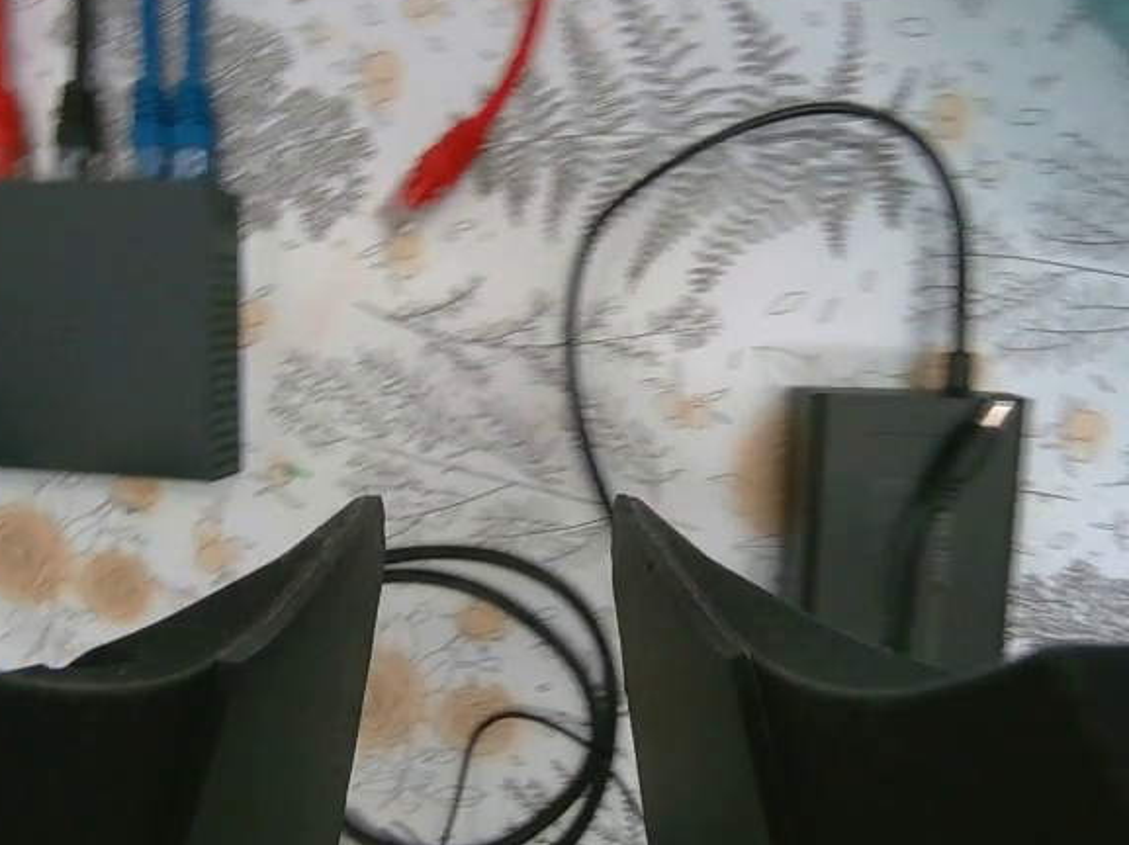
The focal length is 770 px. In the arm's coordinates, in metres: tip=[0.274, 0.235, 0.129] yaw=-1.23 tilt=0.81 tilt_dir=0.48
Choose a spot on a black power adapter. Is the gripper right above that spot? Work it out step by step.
Black power adapter: pixel (901, 497)
Going straight down, the gripper lands at: (549, 448)
Error right in the image ≈ 0.102 m
Error up in the image ≈ -0.009 m
Image right, in the arm's axes = (cos(yaw), sin(yaw)) = (cos(-1.23), sin(-1.23)) = (0.334, -0.942)
Image up, in the arm's axes = (-sin(yaw), cos(yaw)) = (0.942, 0.334)
Move = error right * image right + error up * image up = 0.102 * (0.334, -0.942) + (-0.009) * (0.942, 0.334) = (0.026, -0.099) m
New position = tip + move = (0.274, 0.235) + (0.026, -0.099) = (0.300, 0.136) m
Length of the move = sqrt(0.026^2 + (-0.099)^2) = 0.102 m
Lined up (within 0.02 m)? 0.102 >= 0.02, so no
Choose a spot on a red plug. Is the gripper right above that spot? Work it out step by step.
Red plug: pixel (0, 135)
Going straight down, the gripper lands at: (549, 448)
Error right in the image ≈ -0.189 m
Error up in the image ≈ 0.108 m
Image right, in the arm's axes = (cos(yaw), sin(yaw)) = (cos(-1.23), sin(-1.23)) = (0.334, -0.942)
Image up, in the arm's axes = (-sin(yaw), cos(yaw)) = (0.942, 0.334)
Move = error right * image right + error up * image up = -0.189 * (0.334, -0.942) + 0.108 * (0.942, 0.334) = (0.039, 0.214) m
New position = tip + move = (0.274, 0.235) + (0.039, 0.214) = (0.313, 0.449) m
Length of the move = sqrt(0.039^2 + 0.214^2) = 0.218 m
Lined up (within 0.02 m)? 0.218 >= 0.02, so no
